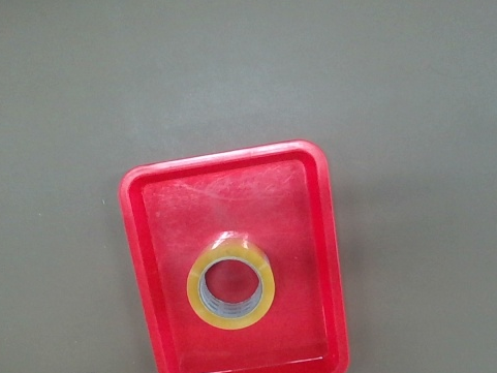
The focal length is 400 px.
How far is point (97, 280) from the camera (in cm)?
56.0
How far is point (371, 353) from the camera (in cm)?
57.6
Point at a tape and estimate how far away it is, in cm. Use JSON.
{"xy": [223, 314], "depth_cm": 52.2}
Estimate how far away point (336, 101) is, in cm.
50.5
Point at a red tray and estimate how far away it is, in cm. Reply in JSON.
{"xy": [259, 198], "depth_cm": 53.1}
